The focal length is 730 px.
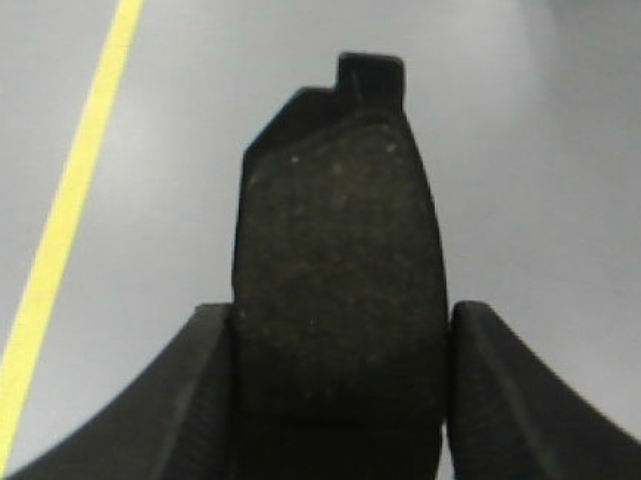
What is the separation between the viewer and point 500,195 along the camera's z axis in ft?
4.998

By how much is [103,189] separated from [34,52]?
1.069 feet

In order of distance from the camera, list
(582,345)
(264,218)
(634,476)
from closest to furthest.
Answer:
(634,476), (264,218), (582,345)

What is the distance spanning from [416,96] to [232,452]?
65.06 inches

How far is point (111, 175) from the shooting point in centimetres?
145.8

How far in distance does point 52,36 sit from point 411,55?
835mm

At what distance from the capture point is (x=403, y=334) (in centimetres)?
10.9

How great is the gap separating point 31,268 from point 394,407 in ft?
4.373

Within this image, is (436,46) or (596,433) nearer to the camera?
(596,433)

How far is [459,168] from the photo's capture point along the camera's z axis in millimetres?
1556

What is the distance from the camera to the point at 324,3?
6.189ft

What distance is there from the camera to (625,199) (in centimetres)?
153.1

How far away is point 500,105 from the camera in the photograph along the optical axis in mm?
1701

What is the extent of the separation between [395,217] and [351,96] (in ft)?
0.061

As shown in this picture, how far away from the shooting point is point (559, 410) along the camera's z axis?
0.087 meters

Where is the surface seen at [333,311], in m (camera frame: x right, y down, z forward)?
(0.002, 0.010, 0.107)

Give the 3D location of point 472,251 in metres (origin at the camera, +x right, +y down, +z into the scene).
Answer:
(0.301, 0.022, 1.441)

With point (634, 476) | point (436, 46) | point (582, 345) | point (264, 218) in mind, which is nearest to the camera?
point (634, 476)

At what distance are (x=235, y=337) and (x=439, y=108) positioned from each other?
1.632 meters

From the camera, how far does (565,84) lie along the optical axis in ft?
5.774

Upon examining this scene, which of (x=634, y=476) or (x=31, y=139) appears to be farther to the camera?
(x=31, y=139)

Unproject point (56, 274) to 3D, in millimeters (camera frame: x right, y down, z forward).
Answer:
(-469, 60, 1327)

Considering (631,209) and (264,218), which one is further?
(631,209)
